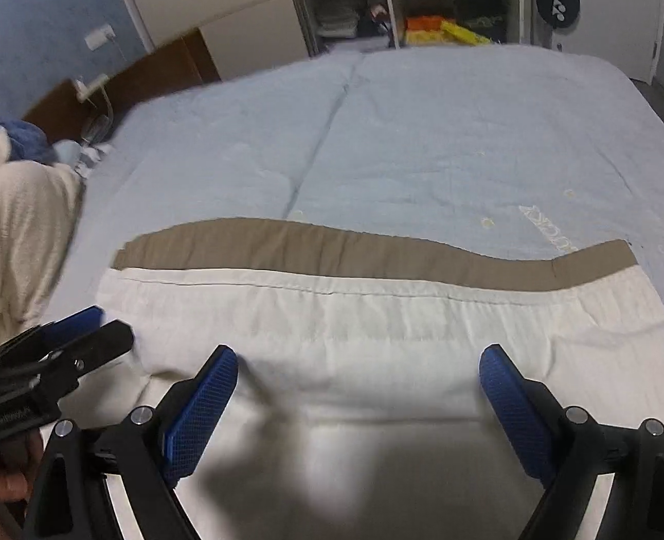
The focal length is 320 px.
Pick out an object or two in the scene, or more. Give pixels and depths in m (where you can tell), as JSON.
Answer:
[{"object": "wardrobe", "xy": [414, 6], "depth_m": 1.165}, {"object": "blue bed cover", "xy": [414, 145], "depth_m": 0.372}, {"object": "cream blanket", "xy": [7, 218]}]

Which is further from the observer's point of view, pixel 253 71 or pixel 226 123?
pixel 253 71

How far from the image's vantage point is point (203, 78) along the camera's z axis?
0.835 m

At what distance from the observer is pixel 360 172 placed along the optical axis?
368mm

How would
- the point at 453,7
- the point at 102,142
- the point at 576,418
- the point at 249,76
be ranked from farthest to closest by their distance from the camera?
the point at 453,7
the point at 102,142
the point at 249,76
the point at 576,418

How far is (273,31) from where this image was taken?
3.463 ft

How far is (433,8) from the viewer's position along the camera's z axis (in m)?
1.151

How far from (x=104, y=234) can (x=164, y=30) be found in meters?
1.378

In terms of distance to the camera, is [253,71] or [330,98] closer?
[330,98]

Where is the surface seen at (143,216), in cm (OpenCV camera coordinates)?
(-33.1, -8.9, 47.7)

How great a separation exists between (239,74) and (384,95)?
3.779 ft

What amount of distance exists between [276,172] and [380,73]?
0.313 meters

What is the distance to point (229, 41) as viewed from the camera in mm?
1123

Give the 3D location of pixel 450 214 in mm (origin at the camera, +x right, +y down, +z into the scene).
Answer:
(117, -55, 295)

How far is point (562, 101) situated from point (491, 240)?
34.2 centimetres

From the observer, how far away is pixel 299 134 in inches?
18.31

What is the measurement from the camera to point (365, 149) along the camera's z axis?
393 millimetres

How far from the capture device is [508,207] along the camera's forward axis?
28.0cm
